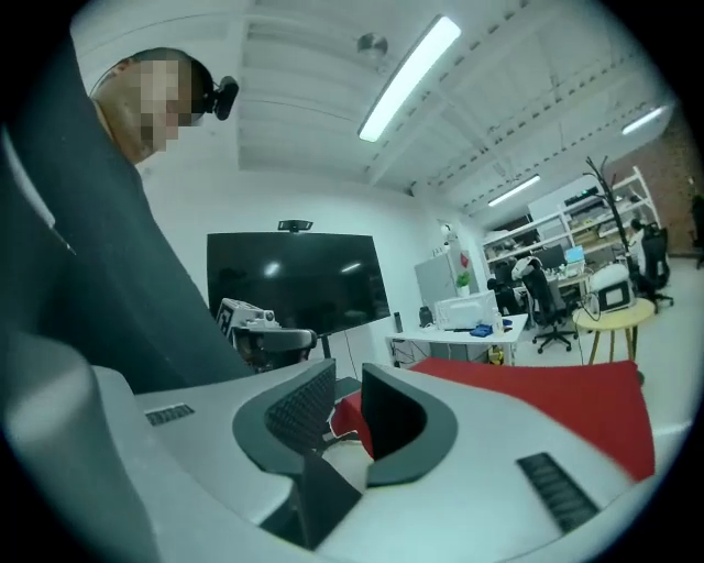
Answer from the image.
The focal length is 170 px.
Estimate the distance between the camera and point (275,346). In meters, please. Tell me briefly.
I'd say 0.23 meters.

how far away is the large dark screen from the camera in this shot
In meters, please. Tell me briefly.
Estimated at 1.05 meters.

Along the viewing direction, how far away is point (450,209) in meters? Tell me briefly.
Depth: 2.68 meters.

